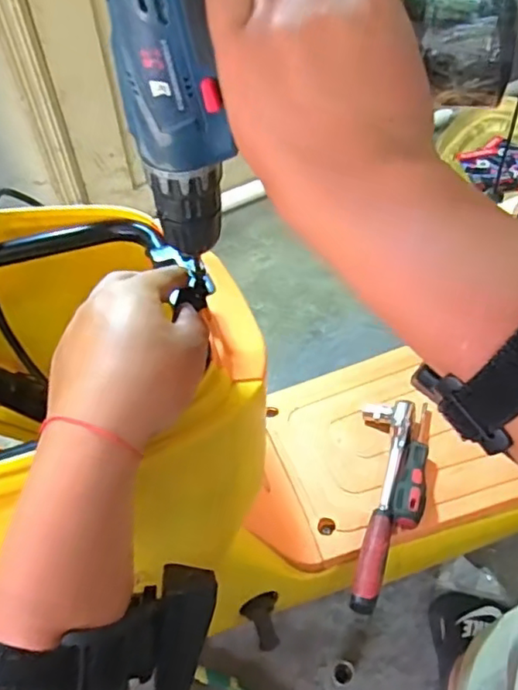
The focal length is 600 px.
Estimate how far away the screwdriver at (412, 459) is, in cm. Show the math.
Opposite edges: (424, 404), (408, 529)
Physical size across the line of sight ≈ 14.4 cm
Size in pixels = √((424 - 408)² + (529 - 404)²) = 126 px
Distance = focal length × physical size / size in pixels = 600 × 14.4 / 126 = 68.6 cm
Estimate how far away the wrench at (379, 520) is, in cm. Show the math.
Opposite edges: (382, 405), (370, 614)
Physical size across the line of sight ≈ 23.3 cm
Size in pixels = √((382 - 370)² + (614 - 405)²) = 209 px
Distance = focal length × physical size / size in pixels = 600 × 23.3 / 209 = 66.9 cm
